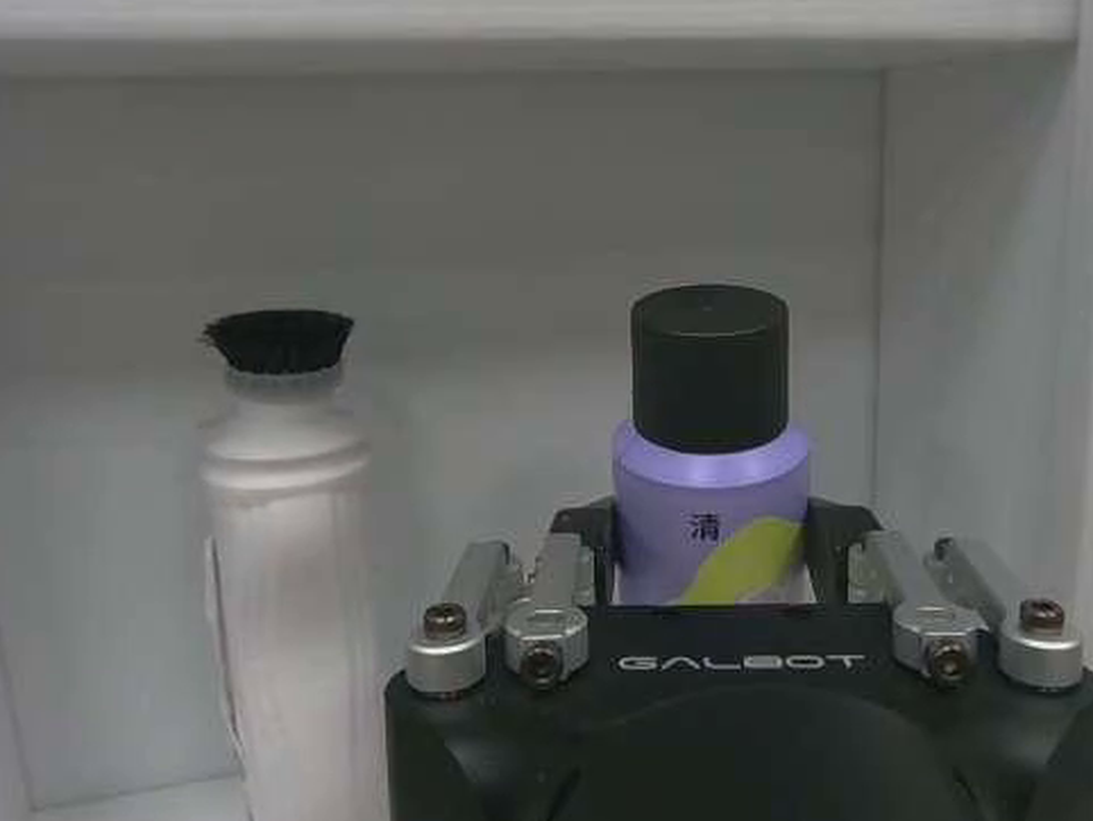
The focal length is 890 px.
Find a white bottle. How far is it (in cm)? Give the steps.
Location: (291, 561)
Endpoints: (217, 587), (369, 579)
Apparent size = sqrt((369 - 217)^2 + (587 - 579)^2) = 152 px
Physical size: about 3.4 cm
Depth = focal length * physical size / apparent size = 890 * 3.4 / 152 = 19.9 cm
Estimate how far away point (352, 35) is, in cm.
15.8
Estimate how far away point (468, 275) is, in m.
0.259
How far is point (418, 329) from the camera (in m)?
0.259
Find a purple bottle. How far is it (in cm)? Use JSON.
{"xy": [706, 472], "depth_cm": 18.8}
